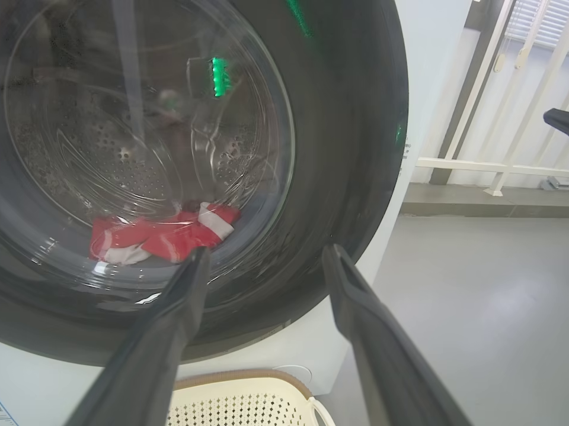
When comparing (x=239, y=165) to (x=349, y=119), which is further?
(x=239, y=165)

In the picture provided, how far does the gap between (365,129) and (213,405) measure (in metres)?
0.441

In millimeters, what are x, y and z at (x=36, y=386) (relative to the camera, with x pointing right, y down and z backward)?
(-325, 229, -348)

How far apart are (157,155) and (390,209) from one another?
0.275 meters

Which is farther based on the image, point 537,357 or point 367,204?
point 537,357

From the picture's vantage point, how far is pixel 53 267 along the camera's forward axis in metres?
0.288

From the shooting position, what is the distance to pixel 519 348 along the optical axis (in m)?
0.721

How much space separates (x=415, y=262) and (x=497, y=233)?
0.510 meters

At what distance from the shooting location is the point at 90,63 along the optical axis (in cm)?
25.0

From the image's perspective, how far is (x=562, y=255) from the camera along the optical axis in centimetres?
112.7

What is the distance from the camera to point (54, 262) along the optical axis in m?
0.288

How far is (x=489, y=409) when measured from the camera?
575 millimetres

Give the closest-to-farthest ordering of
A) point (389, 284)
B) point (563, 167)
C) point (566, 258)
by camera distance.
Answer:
point (389, 284) < point (566, 258) < point (563, 167)

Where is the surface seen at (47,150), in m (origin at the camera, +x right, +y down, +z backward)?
(-0.257, -0.068, -0.290)

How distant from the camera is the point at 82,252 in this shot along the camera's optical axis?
0.308 m

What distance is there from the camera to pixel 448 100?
4.153ft

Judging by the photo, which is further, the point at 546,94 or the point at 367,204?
the point at 546,94

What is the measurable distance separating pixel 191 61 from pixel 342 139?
153 mm

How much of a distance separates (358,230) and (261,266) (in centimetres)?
11.3

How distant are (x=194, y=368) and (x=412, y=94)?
43.2 cm

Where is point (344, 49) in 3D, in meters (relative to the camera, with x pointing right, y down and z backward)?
(0.045, -0.123, -0.216)

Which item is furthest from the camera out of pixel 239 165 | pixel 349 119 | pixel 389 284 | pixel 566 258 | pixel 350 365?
pixel 566 258

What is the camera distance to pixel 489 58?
118.6 centimetres
